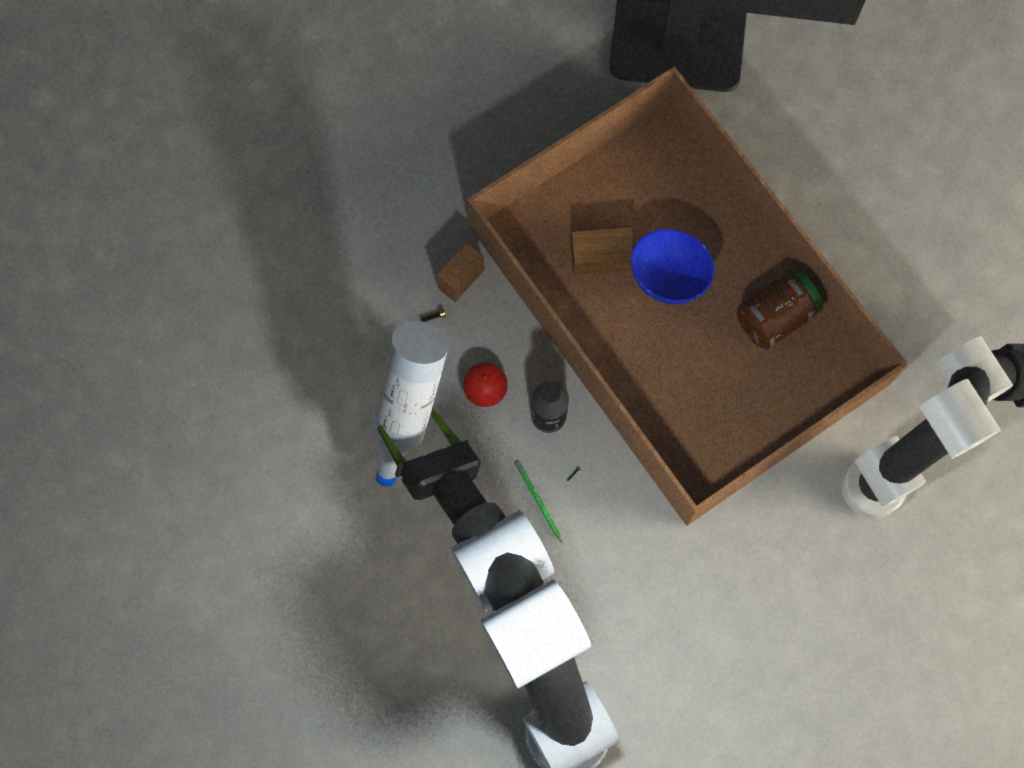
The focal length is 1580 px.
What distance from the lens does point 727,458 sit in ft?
8.118

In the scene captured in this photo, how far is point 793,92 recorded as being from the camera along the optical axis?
264.3 centimetres

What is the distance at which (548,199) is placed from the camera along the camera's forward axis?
8.490 feet

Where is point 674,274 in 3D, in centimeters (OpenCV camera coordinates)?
(25.9, -17.5, 252.1)

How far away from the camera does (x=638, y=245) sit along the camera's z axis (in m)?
2.488

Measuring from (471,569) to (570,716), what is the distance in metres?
0.255

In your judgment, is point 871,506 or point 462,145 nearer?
point 871,506

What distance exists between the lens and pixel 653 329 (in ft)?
8.299

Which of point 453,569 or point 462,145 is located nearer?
point 453,569

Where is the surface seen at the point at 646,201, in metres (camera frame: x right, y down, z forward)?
(0.220, -0.299, 2.587)

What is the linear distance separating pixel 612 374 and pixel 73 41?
1.070m

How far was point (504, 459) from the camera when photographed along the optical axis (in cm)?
247.6

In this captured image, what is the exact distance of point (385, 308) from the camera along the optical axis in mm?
2541

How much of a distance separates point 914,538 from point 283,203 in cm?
113.9

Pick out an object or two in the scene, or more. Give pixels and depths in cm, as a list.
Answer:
- box [460, 272]: 248.3 cm

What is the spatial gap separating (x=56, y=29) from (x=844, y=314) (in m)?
1.393

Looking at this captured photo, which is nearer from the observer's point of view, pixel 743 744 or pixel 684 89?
pixel 743 744

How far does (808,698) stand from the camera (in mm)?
2380
